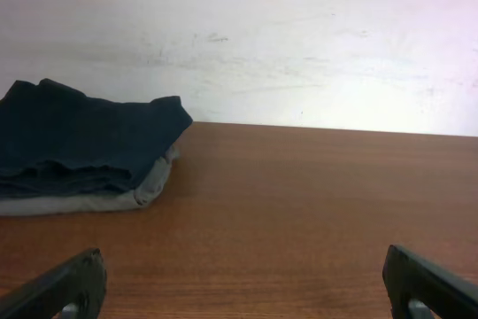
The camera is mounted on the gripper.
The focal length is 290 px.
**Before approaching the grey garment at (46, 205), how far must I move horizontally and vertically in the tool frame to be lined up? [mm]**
228 left, 116 down

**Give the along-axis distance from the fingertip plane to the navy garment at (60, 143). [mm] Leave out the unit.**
269

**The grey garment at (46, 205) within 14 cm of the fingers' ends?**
No.

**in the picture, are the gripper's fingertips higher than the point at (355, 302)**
Yes.

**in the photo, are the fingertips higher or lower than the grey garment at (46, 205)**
Lower.

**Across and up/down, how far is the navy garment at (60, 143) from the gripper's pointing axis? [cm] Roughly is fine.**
24 left, 7 down

